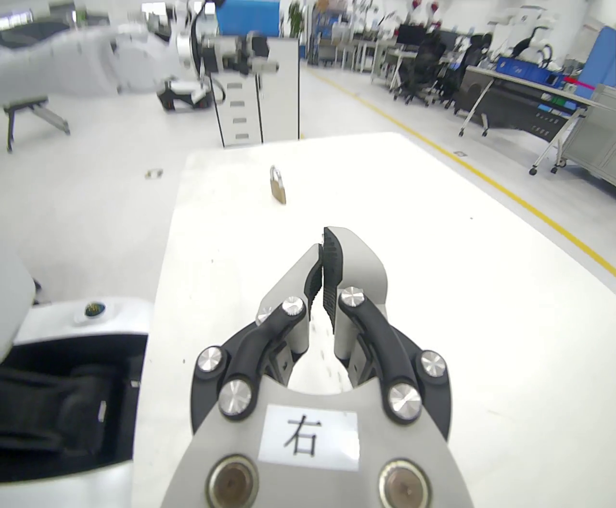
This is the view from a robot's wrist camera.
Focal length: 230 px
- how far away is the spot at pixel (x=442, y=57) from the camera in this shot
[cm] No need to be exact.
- 428cm
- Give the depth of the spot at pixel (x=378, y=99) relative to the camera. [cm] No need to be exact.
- 444cm
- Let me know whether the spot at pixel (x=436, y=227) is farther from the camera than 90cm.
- No
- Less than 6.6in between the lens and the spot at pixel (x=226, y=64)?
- No
